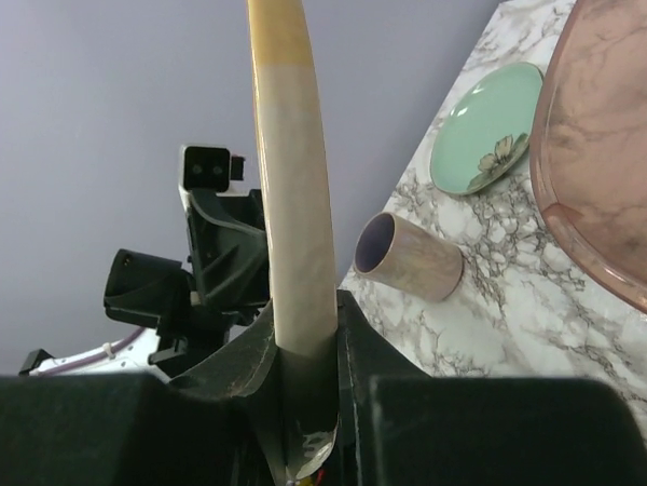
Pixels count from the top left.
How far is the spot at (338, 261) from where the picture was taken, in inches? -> 33.3in
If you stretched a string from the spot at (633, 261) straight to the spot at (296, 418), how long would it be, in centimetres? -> 38.1cm
